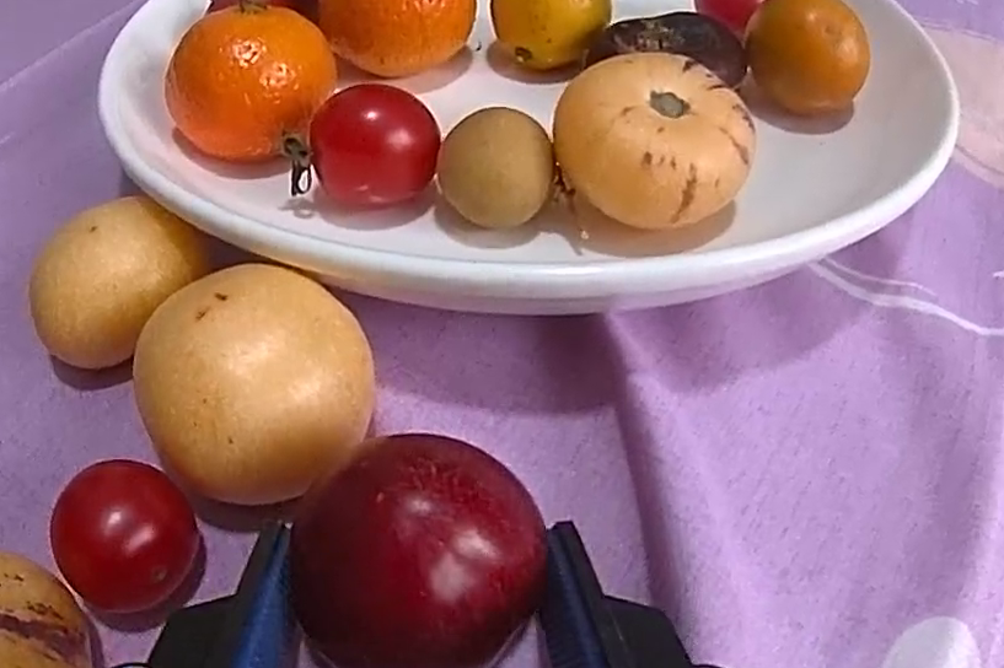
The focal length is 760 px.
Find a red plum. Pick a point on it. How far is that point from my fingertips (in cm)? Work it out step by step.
Where the fingertips would meet: pixel (421, 568), depth ≈ 12.9 cm
Red plum: pixel (418, 559), depth ≈ 10.2 cm
Forward = object depth - fingertip depth = 10.2 - 12.9 = -2.7 cm
Right of the fingertips ≈ -0.1 cm
Down from the fingertips ≈ -0.9 cm
Straight-line distance = √(forward² + right² + down²) = √((-2.7)² + (-0.1)² + (-0.9)²) = 2.8 cm
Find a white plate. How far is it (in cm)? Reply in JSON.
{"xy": [858, 215], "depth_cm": 12.7}
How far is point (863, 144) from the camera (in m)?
0.178
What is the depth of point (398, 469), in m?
0.110
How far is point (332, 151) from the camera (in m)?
0.166
